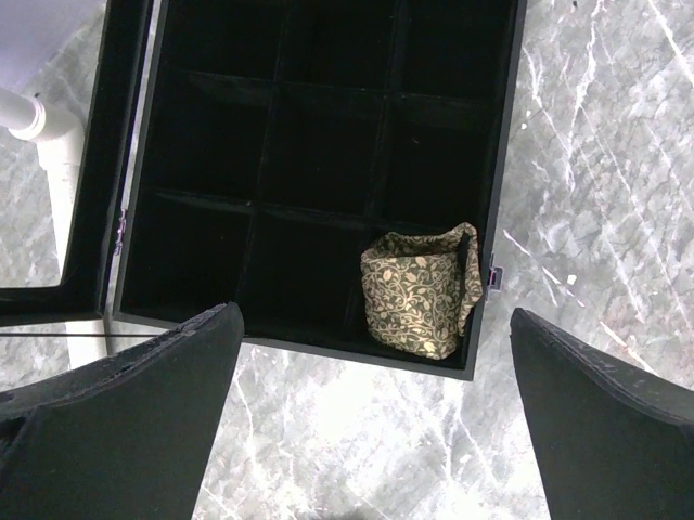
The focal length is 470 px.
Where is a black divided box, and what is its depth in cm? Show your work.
Location: (329, 103)
Endpoints: (141, 136), (498, 191)
Size in pixels = sqrt((498 - 141)**2 + (191 - 136)**2) = 361 px
Actual size ~ 23.8 cm
Depth = focal length * actual size / size in pixels = 470 * 23.8 / 361 = 31.0 cm
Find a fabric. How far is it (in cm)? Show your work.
Location: (422, 271)
Endpoints: (417, 236), (430, 358)
Size in pixels = sqrt((430 - 417)**2 + (358 - 236)**2) = 123 px
Actual size ~ 7.9 cm
Depth = focal length * actual size / size in pixels = 470 * 7.9 / 123 = 30.2 cm
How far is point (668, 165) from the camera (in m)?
0.345
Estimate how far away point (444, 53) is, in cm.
35.8
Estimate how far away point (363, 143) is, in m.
0.363
